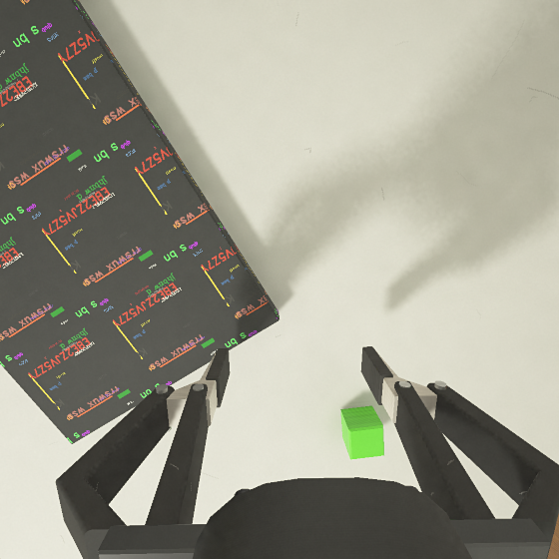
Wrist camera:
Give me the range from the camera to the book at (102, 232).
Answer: About 6.4 in.
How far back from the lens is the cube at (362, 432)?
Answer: About 7.4 in.
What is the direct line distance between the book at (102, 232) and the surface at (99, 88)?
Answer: About 2.8 in.
